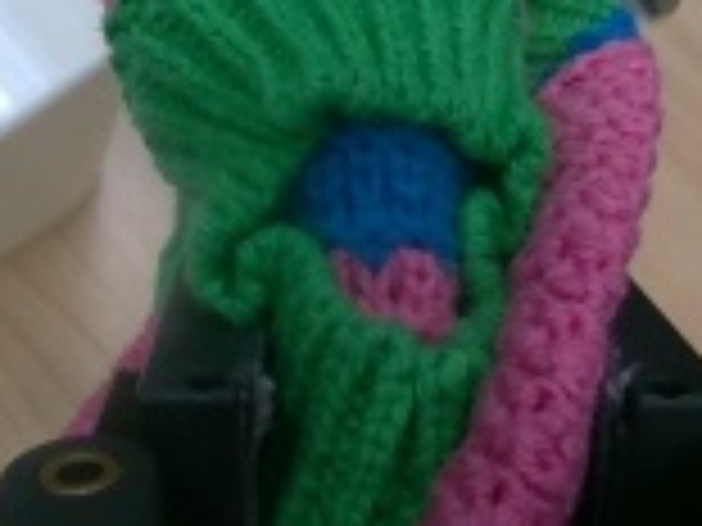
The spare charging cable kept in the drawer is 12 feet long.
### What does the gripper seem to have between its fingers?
Something knitted, mostly green

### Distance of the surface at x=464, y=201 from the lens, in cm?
8.8 cm

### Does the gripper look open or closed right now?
Partly open

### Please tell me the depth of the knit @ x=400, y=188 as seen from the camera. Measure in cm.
8.6 cm

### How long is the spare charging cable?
12 feet

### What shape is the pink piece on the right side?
It is a long, rounded strip.

